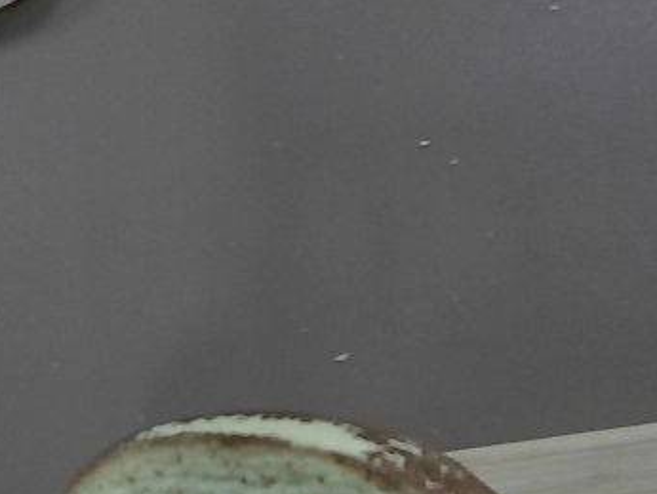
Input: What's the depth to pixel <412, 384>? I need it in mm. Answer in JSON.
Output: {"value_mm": 257}
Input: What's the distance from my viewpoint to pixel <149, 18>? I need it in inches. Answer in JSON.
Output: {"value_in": 12.5}
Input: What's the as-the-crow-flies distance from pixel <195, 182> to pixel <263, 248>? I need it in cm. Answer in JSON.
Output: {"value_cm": 3.5}
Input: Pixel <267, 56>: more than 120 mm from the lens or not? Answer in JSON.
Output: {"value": true}
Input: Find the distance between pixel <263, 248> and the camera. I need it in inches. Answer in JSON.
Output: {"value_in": 11.2}
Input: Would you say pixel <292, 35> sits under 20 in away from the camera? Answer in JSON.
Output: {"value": true}
